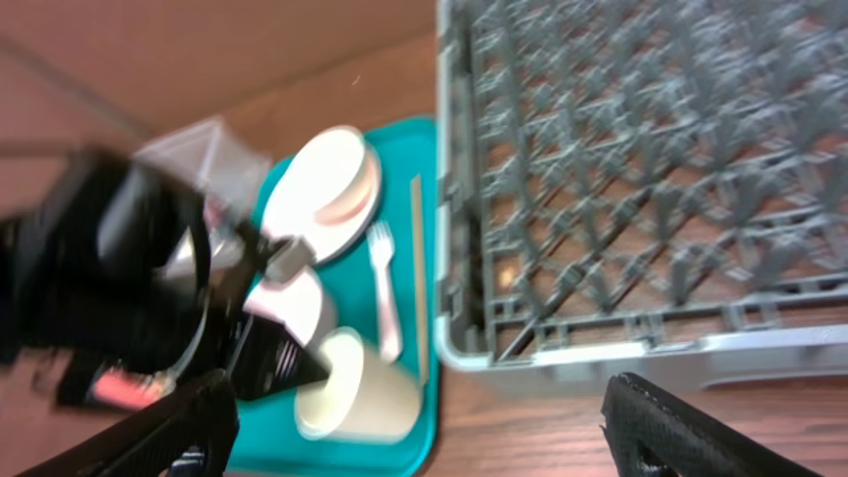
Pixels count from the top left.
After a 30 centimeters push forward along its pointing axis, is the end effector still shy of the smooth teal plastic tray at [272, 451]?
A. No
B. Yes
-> A
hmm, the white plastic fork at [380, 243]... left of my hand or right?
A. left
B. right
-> A
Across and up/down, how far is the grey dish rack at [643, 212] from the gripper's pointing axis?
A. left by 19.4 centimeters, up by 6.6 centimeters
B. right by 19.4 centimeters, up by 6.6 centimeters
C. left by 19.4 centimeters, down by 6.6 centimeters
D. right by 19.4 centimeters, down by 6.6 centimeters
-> D
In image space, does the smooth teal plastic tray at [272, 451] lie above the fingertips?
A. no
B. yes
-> A
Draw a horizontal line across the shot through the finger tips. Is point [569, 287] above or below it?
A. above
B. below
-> A
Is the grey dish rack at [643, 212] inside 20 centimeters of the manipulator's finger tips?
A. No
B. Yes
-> A
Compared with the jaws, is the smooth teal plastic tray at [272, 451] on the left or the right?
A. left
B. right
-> A
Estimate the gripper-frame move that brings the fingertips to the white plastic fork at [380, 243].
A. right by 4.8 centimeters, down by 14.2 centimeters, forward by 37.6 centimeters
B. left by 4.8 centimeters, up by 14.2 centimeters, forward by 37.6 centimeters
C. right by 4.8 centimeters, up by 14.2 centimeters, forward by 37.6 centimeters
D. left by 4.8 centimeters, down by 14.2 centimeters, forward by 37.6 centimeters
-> D
